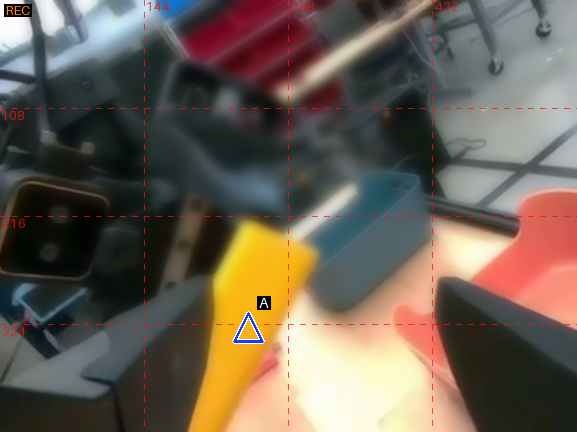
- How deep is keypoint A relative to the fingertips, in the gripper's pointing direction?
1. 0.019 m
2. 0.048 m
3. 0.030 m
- 1. 0.019 m
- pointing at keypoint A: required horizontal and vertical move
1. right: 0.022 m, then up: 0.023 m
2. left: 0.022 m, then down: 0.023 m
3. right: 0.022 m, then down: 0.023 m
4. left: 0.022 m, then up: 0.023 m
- 2. left: 0.022 m, then down: 0.023 m
